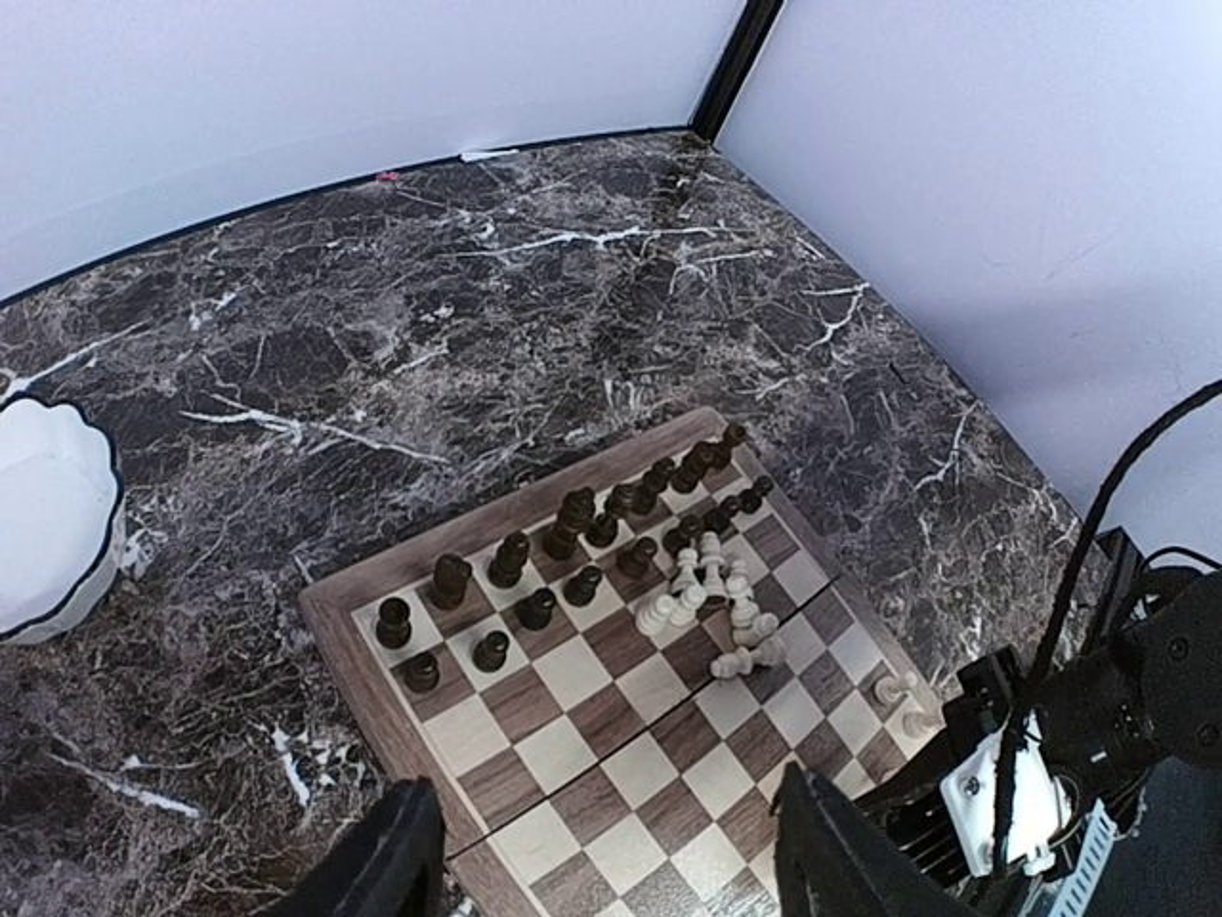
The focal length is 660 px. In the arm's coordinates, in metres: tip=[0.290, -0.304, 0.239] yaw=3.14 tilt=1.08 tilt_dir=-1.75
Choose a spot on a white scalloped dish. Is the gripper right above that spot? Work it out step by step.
White scalloped dish: at (48, 516)
Where the gripper would land: (456, 848)
Offset right in the image: about -0.249 m
Offset up in the image: about 0.128 m
Image right, in the arm's axes = (cos(yaw), sin(yaw)) = (cos(3.14), sin(3.14)) = (-1.000, 0.002)
Image up, in the arm's axes = (-sin(yaw), cos(yaw)) = (-0.002, -1.000)
Move = offset right * image right + offset up * image up = -0.249 * (-1.000, 0.002) + 0.128 * (-0.002, -1.000) = (0.249, -0.128) m
Goal = tip + move = (0.290, -0.304) + (0.249, -0.128) = (0.539, -0.432) m
Distance to move = sqrt(0.249^2 + (-0.128)^2) = 0.280 m
Lined up (within 0.02 m)? 0.280 >= 0.02, so no
